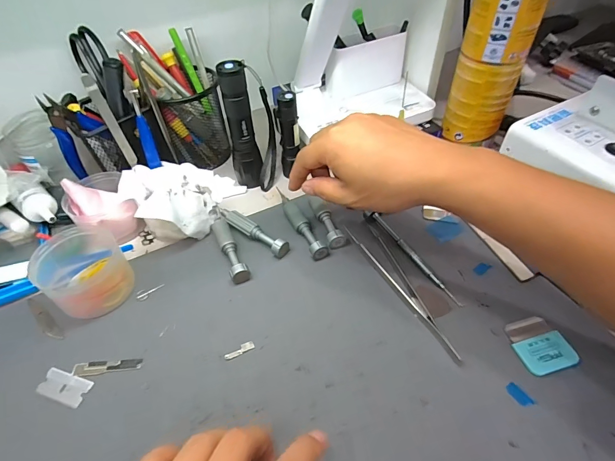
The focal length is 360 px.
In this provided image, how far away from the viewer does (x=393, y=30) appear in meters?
0.443

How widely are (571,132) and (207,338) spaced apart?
1.283 feet

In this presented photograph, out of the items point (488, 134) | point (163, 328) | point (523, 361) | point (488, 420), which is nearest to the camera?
point (488, 420)

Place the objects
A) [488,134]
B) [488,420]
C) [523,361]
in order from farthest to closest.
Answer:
1. [488,134]
2. [523,361]
3. [488,420]

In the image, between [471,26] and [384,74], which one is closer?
[471,26]

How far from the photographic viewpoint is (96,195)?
37.6 centimetres

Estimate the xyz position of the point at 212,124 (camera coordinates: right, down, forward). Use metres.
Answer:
(-0.118, -0.131, 0.449)

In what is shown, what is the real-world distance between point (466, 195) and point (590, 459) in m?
0.182

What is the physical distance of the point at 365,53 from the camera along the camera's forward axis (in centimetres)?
43.0

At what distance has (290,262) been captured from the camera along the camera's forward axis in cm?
34.0

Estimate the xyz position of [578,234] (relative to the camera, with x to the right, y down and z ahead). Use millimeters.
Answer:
(146, 2, 195)

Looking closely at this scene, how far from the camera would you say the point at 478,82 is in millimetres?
386

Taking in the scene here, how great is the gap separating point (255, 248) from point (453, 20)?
0.337 meters

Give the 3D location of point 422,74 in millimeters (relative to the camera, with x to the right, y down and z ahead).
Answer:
(144, -196, 456)

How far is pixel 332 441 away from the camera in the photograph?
0.237m

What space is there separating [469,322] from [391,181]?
5.49 inches

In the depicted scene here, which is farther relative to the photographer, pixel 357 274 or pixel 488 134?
pixel 488 134

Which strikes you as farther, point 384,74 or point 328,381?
point 384,74

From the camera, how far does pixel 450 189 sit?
227mm

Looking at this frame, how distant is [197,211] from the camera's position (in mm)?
344

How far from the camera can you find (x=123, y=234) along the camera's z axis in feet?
1.186

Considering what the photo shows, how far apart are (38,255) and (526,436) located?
0.384 metres

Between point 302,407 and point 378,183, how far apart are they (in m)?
0.164
